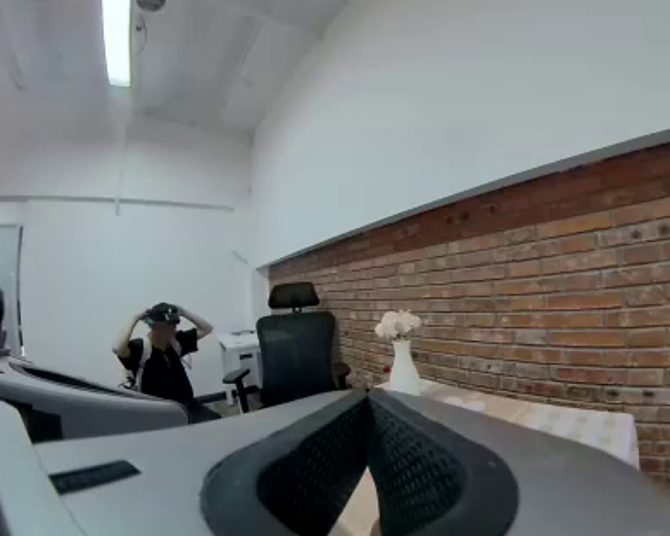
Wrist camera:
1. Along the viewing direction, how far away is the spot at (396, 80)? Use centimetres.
102.5 centimetres.
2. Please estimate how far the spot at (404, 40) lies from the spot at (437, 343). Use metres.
1.409 metres.
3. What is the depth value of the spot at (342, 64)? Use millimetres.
1402 millimetres.
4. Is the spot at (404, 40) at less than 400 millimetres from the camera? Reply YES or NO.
NO.
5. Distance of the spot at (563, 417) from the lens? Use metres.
0.455 metres.
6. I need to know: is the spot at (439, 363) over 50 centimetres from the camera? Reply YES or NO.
YES.
